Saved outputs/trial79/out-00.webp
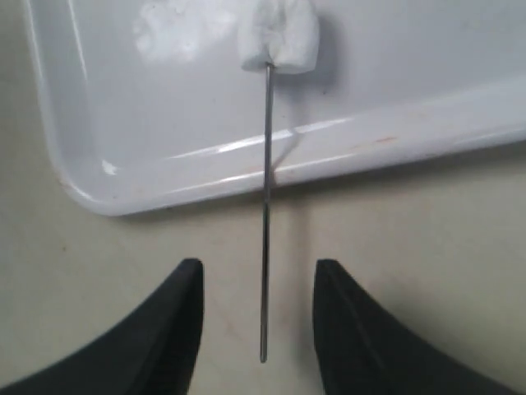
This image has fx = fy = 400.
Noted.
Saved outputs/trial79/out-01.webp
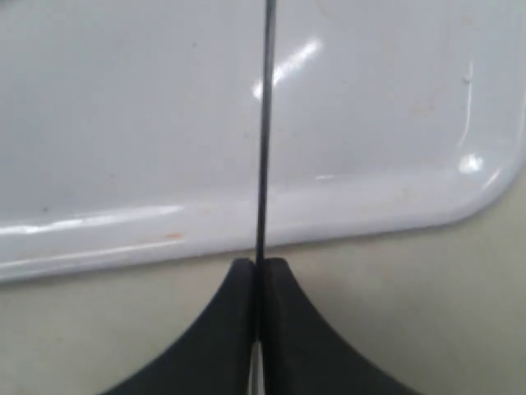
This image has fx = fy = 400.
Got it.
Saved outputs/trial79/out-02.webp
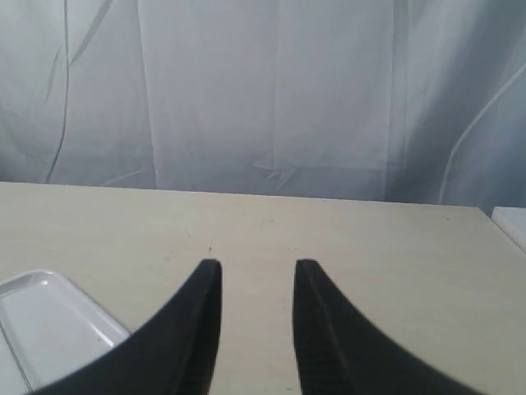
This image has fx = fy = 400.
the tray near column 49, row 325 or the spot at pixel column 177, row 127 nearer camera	the tray near column 49, row 325
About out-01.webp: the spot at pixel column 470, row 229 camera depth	161 millimetres
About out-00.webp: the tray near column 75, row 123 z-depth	180 millimetres
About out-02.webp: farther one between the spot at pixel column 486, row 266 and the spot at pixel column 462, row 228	the spot at pixel column 462, row 228
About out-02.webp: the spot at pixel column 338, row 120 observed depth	757 millimetres
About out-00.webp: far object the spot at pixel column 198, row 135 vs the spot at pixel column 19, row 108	the spot at pixel column 19, row 108
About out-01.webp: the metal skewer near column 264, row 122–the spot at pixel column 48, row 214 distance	81 millimetres
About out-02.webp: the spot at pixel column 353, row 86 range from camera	729 millimetres
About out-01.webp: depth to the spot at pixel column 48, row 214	140 millimetres
